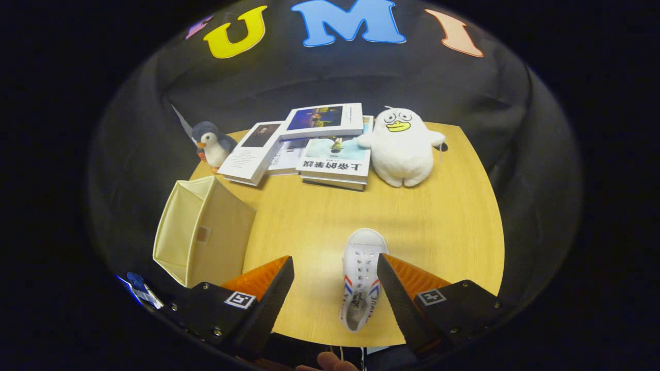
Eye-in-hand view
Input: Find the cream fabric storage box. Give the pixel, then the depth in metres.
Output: [203, 234], 0.24 metres
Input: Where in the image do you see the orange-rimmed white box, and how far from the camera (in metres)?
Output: Can't see any orange-rimmed white box
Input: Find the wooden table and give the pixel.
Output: [438, 226]
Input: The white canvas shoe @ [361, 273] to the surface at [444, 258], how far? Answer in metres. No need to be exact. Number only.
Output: 0.20
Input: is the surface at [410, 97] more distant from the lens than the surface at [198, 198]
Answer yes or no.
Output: Yes
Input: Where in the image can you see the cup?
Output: No cup in view
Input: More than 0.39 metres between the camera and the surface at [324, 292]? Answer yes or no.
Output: No
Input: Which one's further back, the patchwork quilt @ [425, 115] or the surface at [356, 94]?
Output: Not in frame
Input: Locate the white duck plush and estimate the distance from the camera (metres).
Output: [399, 147], 0.32 metres
